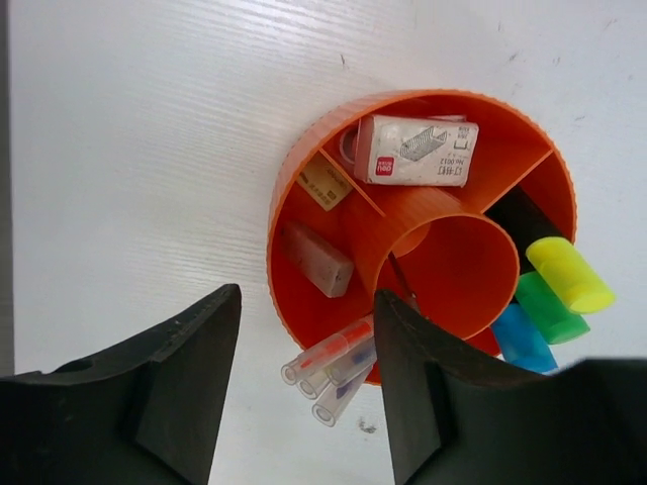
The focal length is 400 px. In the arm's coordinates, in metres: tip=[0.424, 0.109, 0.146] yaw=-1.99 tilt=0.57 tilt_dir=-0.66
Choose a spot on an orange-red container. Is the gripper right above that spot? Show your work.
Orange-red container: at (457, 258)
Going straight down, the gripper lands at: (288, 232)
Error right in the image ≈ 0.086 m
Error up in the image ≈ -0.008 m
Image right, in the arm's axes = (cos(yaw), sin(yaw)) = (cos(-1.99), sin(-1.99)) = (-0.407, -0.913)
Image up, in the arm's axes = (-sin(yaw), cos(yaw)) = (0.913, -0.407)
Move = error right × image right + error up × image up = 0.086 × (-0.407, -0.913) + (-0.008) × (0.913, -0.407) = (-0.042, -0.075) m
Target = tip + move = (0.424, 0.109) + (-0.042, -0.075) = (0.382, 0.034) m
Distance to move = √((-0.042)² + (-0.075)²) = 0.086 m
Lined up (within 0.02 m)? 0.086 ≥ 0.02, so no
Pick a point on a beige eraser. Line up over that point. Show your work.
Beige eraser: at (321, 263)
Going straight down, the gripper lands at: (288, 232)
Error right in the image ≈ 0.014 m
Error up in the image ≈ -0.010 m
Image right, in the arm's axes = (cos(yaw), sin(yaw)) = (cos(-1.99), sin(-1.99)) = (-0.407, -0.913)
Image up, in the arm's axes = (-sin(yaw), cos(yaw)) = (0.913, -0.407)
Move = error right × image right + error up × image up = 0.014 × (-0.407, -0.913) + (-0.010) × (0.913, -0.407) = (-0.015, -0.009) m
Target = tip + move = (0.424, 0.109) + (-0.015, -0.009) = (0.409, 0.100) m
Distance to move = √((-0.015)² + (-0.009)²) = 0.017 m
Lined up before the move (within 0.02 m)? 0.017 < 0.02, so yes
